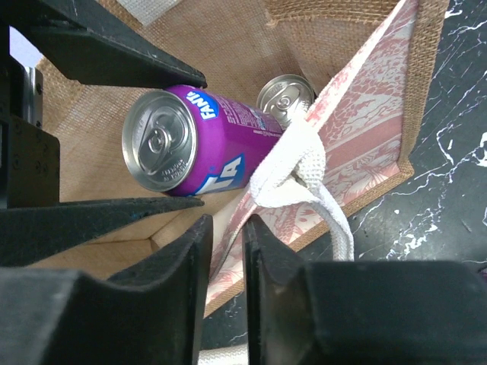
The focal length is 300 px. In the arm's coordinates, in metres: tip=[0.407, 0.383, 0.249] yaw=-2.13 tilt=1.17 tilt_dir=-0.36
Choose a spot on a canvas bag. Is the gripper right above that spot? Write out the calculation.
Canvas bag: pixel (244, 43)
Going straight down, the gripper lands at: (314, 242)
Gap right in the picture ≈ -0.016 m
Gap up in the picture ≈ 0.152 m
Picture right, in the arm's axes = (cos(yaw), sin(yaw)) = (cos(-2.13), sin(-2.13)) = (-0.531, -0.848)
Picture up, in the arm's axes = (-sin(yaw), cos(yaw)) = (0.848, -0.531)
Move = gap right × picture right + gap up × picture up = -0.016 × (-0.531, -0.848) + 0.152 × (0.848, -0.531) = (0.137, -0.067) m
Goal = tip + move = (0.407, 0.383) + (0.137, -0.067) = (0.544, 0.316) m
Distance to move = √(0.137² + (-0.067)²) = 0.153 m
Lined up (within 0.02 m)? 0.153 ≥ 0.02, so no
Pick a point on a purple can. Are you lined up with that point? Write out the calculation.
Purple can: pixel (193, 141)
Going straight down, the gripper lands at: (314, 242)
Gap right in the picture ≈ -0.012 m
Gap up in the picture ≈ 0.038 m
Picture right, in the arm's axes = (cos(yaw), sin(yaw)) = (cos(-2.13), sin(-2.13)) = (-0.531, -0.848)
Picture up, in the arm's axes = (-sin(yaw), cos(yaw)) = (0.848, -0.531)
Move = gap right × picture right + gap up × picture up = -0.012 × (-0.531, -0.848) + 0.038 × (0.848, -0.531) = (0.039, -0.010) m
Goal = tip + move = (0.407, 0.383) + (0.039, -0.010) = (0.446, 0.373) m
Distance to move = √(0.039² + (-0.010)²) = 0.040 m
Lined up (within 0.02 m)? 0.040 ≥ 0.02, so no
